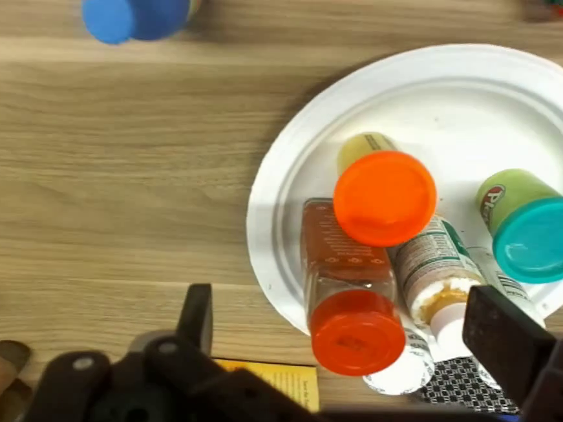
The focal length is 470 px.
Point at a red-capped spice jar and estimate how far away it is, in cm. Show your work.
Location: (356, 328)
Edges: (304, 293), (394, 277)
Apparent size = √((394 − 304)² + (293 − 277)²) = 91 px
True size ≈ 4.5 cm
Distance from the camera = focal length × true size ÷ apparent size = 470 × 4.5 ÷ 91 = 23.2 cm
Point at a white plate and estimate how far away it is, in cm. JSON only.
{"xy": [479, 107], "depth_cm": 26.3}
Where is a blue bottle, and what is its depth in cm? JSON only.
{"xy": [121, 20], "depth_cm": 14.7}
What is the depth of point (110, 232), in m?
0.325
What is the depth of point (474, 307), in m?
0.153
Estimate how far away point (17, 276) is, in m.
0.353
